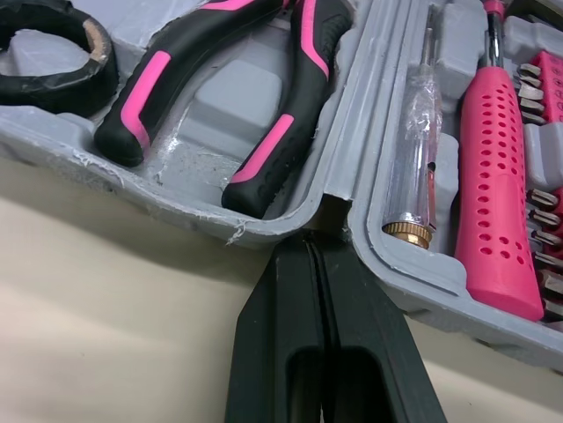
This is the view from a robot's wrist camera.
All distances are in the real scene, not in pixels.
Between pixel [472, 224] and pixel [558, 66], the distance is 0.102 m.
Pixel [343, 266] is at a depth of 0.074 m.
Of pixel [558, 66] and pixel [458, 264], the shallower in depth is pixel [458, 264].
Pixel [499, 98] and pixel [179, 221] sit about 0.120 m from each other.
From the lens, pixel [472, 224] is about 0.100 m away.
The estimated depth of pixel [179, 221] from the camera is 0.082 m.
